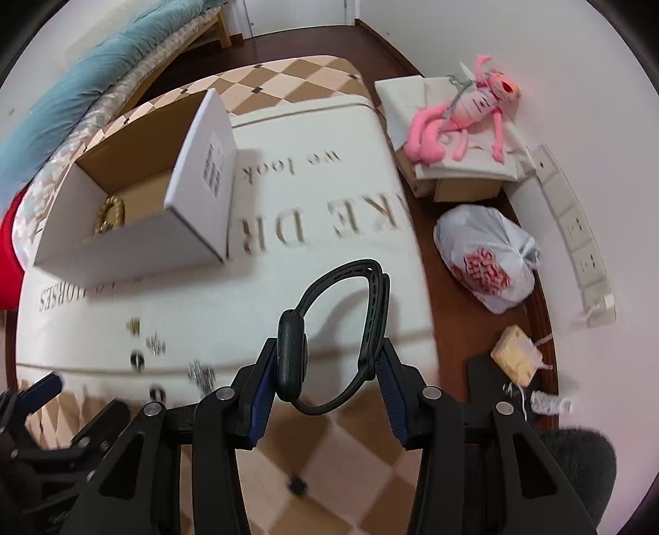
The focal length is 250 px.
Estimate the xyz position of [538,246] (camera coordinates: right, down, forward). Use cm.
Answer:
(49.0, -7.9, 43.7)

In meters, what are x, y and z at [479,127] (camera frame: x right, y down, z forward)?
(0.432, -0.434, 0.529)

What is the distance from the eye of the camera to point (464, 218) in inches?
22.03

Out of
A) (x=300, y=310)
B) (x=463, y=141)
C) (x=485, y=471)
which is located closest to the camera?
(x=485, y=471)

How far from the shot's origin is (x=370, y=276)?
0.415 feet

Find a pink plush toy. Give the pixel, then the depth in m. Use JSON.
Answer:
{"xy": [466, 111], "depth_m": 0.493}

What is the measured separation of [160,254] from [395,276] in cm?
15.3

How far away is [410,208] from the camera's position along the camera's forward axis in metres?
0.69

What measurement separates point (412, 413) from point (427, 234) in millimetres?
666

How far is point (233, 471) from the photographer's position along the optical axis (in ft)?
0.16

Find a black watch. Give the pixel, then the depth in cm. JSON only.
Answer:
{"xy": [373, 296], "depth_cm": 12.1}

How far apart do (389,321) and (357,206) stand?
0.276 feet

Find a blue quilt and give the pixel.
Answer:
[82, 70]

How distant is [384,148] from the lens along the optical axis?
199mm

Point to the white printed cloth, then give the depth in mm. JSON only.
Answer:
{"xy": [313, 198], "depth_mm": 182}

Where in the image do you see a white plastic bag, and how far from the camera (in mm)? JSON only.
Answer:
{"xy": [486, 259], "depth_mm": 452}

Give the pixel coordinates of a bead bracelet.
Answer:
(108,214)

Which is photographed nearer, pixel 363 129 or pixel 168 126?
pixel 168 126

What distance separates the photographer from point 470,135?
54.7cm

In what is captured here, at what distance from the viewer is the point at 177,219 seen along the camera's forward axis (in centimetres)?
10.9

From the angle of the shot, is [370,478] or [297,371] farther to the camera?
[370,478]

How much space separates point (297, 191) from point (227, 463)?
0.18 meters

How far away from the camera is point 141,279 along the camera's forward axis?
16.7 cm
